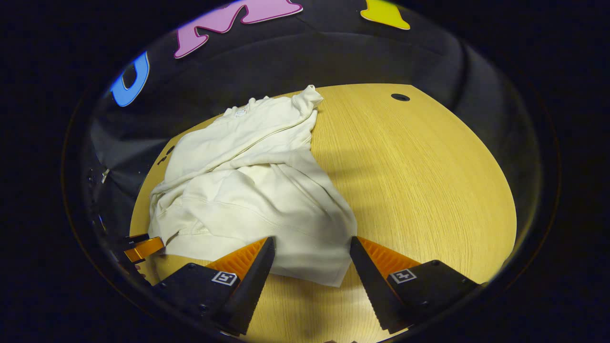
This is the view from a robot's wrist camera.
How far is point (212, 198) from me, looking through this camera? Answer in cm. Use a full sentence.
From the lens, point (212, 198) is about 18.8 centimetres away.
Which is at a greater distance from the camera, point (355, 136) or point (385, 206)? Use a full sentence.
Given point (355, 136) and point (385, 206), the farther one from the lens is point (355, 136).
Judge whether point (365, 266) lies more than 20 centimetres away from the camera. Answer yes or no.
no
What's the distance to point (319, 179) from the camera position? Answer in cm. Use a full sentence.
The camera is separated from point (319, 179) by 19.2 centimetres.
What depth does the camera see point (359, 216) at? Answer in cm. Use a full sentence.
From where the picture was taken, point (359, 216) is about 17.2 centimetres away.
